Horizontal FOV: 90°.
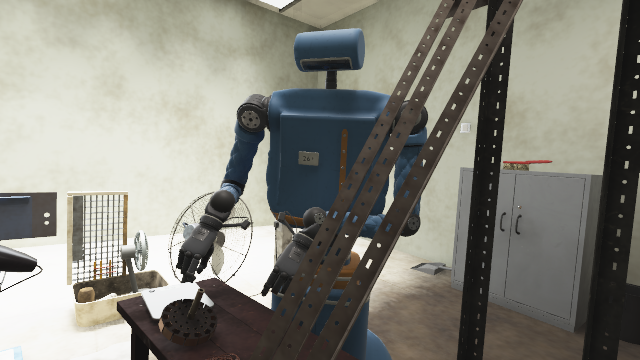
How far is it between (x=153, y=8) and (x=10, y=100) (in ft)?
4.852

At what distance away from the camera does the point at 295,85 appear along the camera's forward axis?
4240 mm

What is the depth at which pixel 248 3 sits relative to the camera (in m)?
3.753

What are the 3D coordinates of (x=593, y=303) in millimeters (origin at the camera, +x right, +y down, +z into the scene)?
(530, 239, 618)

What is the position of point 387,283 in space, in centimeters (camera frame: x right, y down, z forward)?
(50.6, 77.6, 239.1)

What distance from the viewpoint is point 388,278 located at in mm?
2497

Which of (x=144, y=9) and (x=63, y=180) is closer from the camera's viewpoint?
(x=63, y=180)

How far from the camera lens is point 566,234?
182.7 centimetres

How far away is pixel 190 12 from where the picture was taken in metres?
3.376

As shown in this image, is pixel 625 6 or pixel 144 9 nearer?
pixel 625 6

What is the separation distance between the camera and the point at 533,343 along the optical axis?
1671mm

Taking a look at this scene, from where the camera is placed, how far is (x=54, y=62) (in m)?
2.749

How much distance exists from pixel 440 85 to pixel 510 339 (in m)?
2.140

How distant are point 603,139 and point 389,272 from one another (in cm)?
171.6

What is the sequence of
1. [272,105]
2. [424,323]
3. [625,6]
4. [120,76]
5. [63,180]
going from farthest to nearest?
[120,76] > [63,180] > [424,323] > [272,105] > [625,6]

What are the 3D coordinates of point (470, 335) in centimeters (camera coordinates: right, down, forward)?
(37.6, 38.9, 79.8)

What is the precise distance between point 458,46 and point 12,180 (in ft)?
13.010

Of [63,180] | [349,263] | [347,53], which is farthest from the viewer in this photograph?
[63,180]

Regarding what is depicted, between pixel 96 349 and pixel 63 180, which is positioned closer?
pixel 96 349

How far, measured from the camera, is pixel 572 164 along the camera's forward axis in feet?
7.130

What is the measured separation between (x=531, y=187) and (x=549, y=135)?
584 mm

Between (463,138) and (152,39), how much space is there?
312.7cm

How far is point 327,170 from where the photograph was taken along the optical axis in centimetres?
99.0
